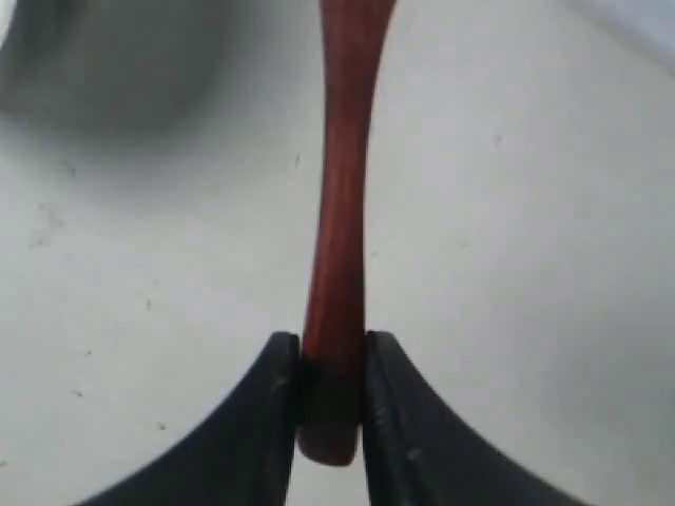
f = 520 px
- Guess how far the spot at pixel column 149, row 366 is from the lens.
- Roughly 10 inches.
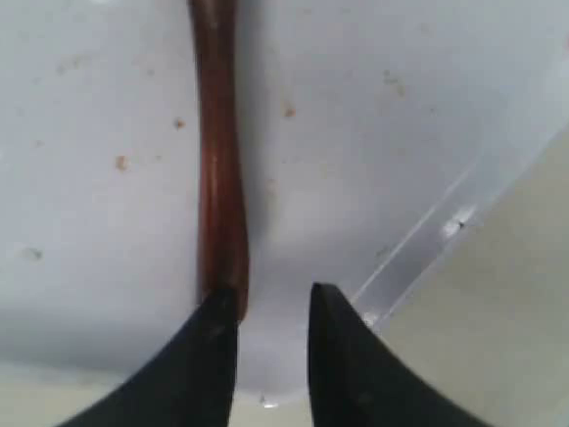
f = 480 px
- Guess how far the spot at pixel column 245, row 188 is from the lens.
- Roughly 5 inches.
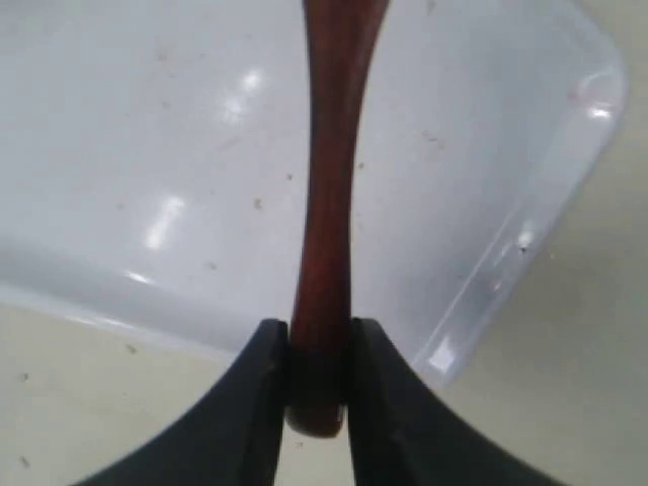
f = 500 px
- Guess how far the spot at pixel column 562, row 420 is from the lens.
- Roughly 12 inches.
